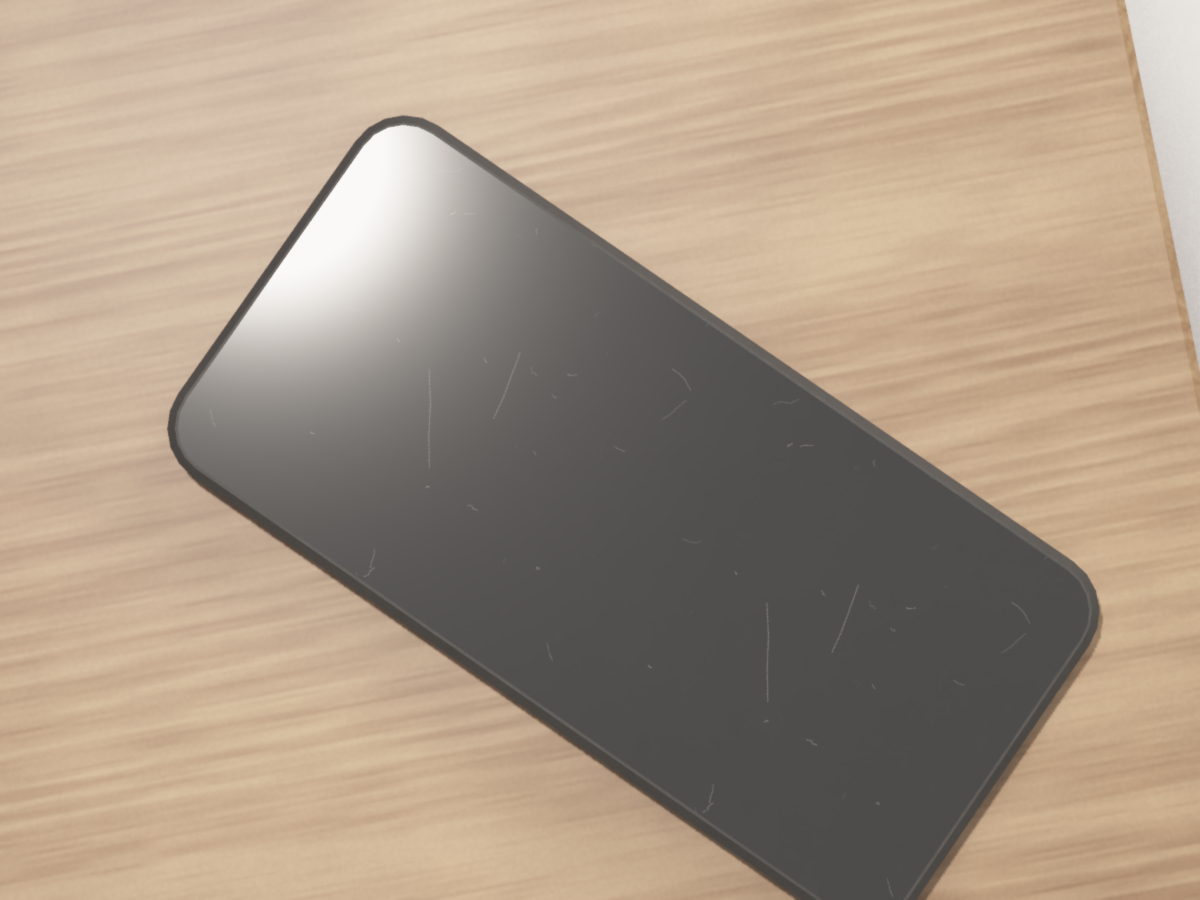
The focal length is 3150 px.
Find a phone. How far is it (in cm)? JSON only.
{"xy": [633, 519], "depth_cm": 52.9}
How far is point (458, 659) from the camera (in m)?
0.529
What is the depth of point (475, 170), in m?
0.533
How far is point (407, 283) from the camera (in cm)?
53.2
